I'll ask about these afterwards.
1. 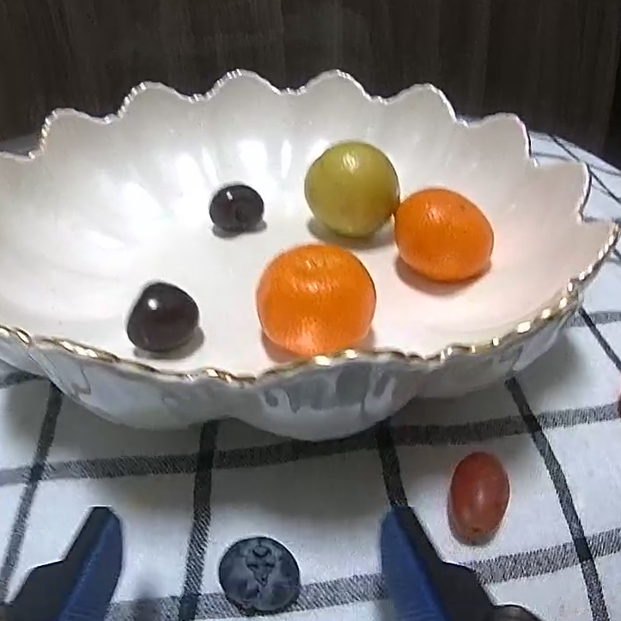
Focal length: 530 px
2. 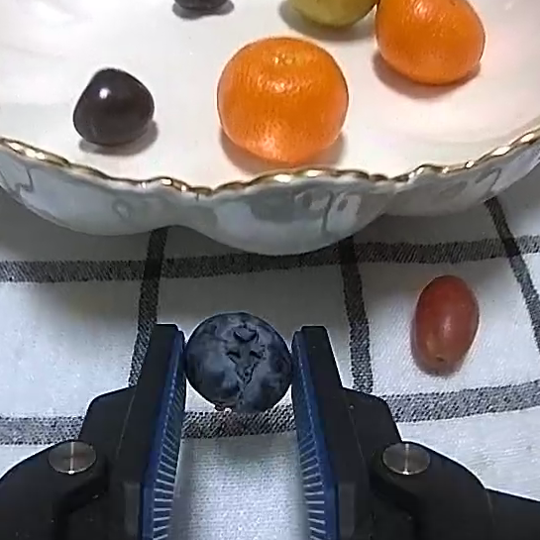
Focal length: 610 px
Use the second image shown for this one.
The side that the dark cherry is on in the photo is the left.
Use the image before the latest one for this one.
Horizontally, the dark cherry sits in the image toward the left.
